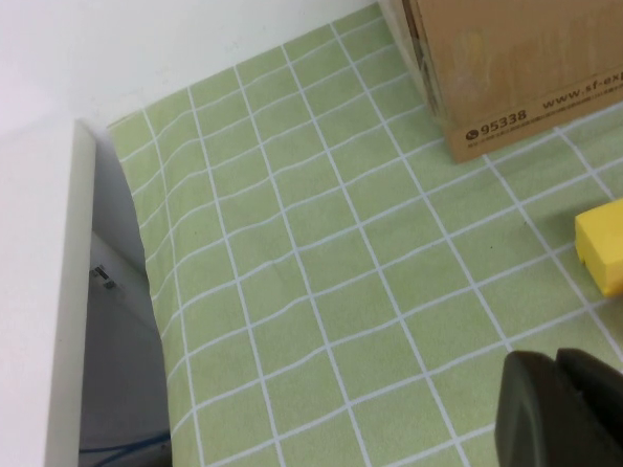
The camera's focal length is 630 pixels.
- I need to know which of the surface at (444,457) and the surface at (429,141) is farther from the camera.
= surface at (429,141)
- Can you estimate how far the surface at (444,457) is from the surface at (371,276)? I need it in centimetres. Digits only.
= 12.3
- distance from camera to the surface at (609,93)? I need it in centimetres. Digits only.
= 41.8
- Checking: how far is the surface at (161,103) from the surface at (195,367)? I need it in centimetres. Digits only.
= 28.7
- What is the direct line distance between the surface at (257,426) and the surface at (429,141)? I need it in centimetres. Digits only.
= 23.5
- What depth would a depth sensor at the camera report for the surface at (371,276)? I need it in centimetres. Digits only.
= 41.7
